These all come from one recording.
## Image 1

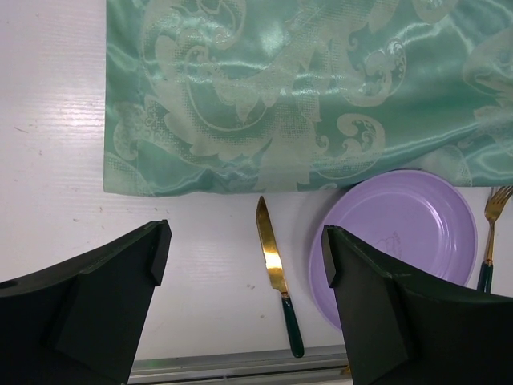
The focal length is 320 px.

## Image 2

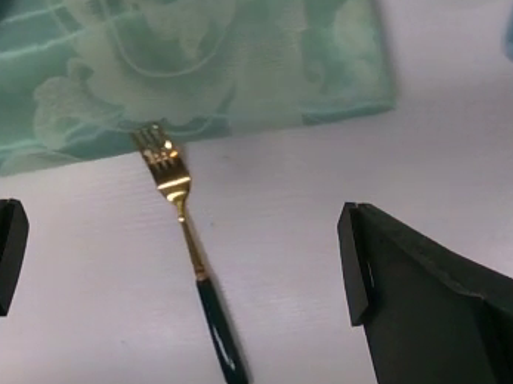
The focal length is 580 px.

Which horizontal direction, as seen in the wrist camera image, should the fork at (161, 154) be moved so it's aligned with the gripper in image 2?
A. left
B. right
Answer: B
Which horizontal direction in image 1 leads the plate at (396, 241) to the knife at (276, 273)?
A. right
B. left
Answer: B
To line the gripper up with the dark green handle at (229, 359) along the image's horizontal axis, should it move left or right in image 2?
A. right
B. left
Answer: A
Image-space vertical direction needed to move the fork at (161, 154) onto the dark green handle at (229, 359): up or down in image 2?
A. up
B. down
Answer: B
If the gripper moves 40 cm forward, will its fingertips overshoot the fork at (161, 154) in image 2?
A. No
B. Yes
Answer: B
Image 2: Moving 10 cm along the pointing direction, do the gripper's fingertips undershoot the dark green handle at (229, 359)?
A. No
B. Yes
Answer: A
